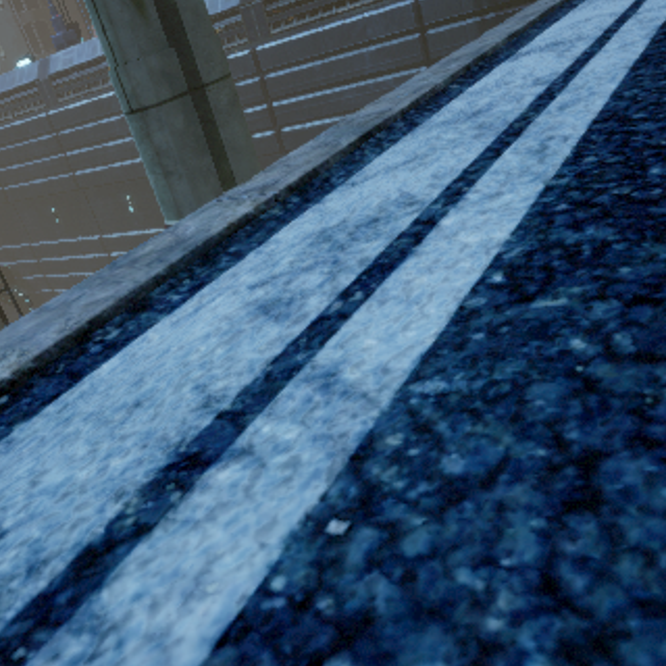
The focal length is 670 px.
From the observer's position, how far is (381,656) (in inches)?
22.1

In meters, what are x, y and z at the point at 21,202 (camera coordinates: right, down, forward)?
(-16.34, -6.80, 33.48)

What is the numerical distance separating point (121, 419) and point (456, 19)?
20.8 m

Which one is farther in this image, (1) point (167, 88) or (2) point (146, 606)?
(1) point (167, 88)

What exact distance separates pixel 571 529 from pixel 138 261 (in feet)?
4.64

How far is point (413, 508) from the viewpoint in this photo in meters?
0.71

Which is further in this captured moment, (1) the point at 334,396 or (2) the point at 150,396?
(2) the point at 150,396

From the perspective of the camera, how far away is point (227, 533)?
0.74 m

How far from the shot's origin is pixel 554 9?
4.62 m

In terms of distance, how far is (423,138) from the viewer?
2.30m

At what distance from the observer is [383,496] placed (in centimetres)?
73

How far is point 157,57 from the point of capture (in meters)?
9.59

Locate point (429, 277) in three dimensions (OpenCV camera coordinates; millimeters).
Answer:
(169, -99, 1219)

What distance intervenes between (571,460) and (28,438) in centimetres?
89

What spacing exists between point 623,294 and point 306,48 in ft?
74.2

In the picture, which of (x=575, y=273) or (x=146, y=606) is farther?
(x=575, y=273)

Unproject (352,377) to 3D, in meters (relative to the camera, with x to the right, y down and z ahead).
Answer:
(0.02, 0.07, 0.98)

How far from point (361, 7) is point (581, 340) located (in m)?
23.0

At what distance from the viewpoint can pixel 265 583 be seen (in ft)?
2.17

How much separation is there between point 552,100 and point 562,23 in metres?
2.14

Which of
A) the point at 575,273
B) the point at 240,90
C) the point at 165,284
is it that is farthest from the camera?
the point at 240,90

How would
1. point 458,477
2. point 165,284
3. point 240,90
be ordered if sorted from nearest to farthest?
point 458,477 → point 165,284 → point 240,90

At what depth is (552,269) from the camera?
1119mm
